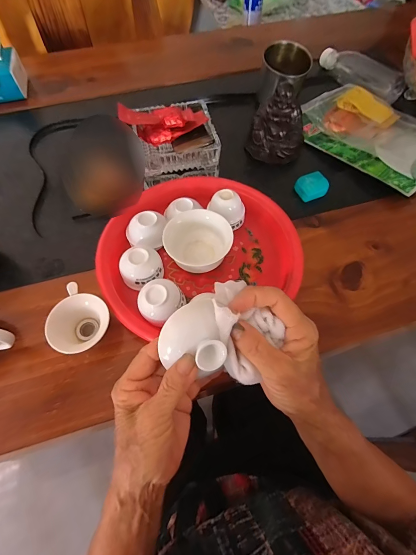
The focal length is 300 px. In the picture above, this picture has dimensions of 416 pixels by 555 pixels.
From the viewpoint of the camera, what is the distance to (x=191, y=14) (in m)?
1.299

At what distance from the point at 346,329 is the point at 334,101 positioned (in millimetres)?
435

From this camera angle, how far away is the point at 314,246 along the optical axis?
0.407 meters

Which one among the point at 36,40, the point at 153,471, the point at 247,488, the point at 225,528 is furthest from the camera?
the point at 36,40

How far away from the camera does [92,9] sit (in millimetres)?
1251

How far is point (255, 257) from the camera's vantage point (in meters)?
0.401

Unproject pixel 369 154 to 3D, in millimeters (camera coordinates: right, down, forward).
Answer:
(258, -198, 473)

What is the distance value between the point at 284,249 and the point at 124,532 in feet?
1.076

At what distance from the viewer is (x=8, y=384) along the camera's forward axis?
0.329 m

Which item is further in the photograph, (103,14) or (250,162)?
(103,14)

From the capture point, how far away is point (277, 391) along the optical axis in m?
0.239

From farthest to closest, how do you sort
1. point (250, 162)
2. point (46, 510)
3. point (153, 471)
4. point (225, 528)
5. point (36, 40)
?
point (36, 40)
point (46, 510)
point (250, 162)
point (225, 528)
point (153, 471)

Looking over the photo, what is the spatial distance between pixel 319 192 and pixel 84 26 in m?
1.200

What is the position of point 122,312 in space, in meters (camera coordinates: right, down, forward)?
(-0.098, 0.040, 0.337)

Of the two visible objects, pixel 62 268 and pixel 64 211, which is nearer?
pixel 62 268

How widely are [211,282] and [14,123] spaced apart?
543 millimetres

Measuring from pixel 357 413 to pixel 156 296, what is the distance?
90.2cm

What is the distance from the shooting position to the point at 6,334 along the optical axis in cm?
31.5

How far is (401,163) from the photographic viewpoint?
457 millimetres

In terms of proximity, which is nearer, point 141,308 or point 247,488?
point 141,308

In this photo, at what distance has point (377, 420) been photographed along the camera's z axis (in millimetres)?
940

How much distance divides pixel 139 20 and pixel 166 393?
1.380 meters

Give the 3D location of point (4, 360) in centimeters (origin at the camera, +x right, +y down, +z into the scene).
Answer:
(-24.1, 9.8, 34.9)
